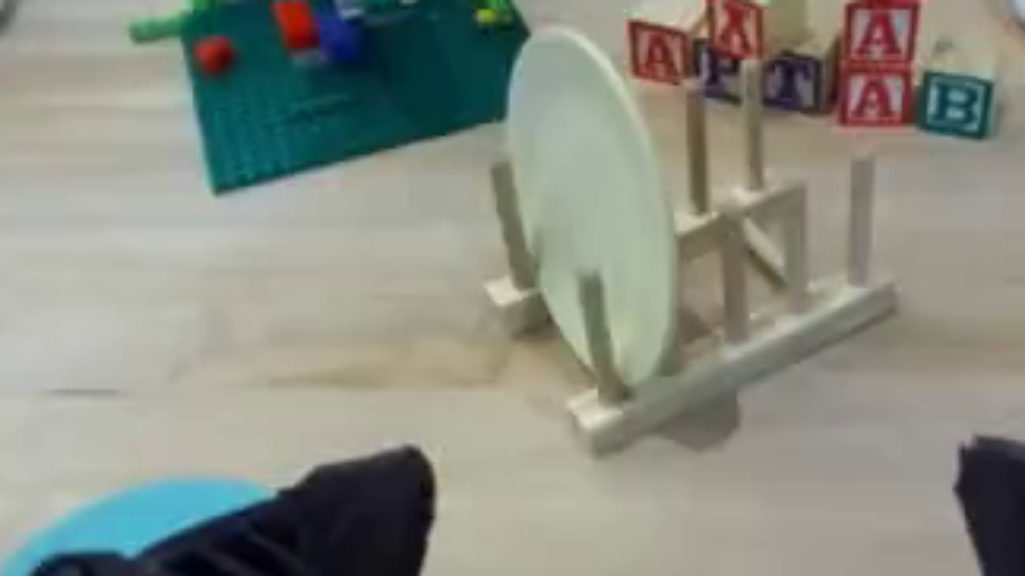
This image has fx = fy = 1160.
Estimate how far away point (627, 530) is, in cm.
36.7
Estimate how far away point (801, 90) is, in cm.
50.5
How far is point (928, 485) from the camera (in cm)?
37.3
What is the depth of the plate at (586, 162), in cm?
35.7
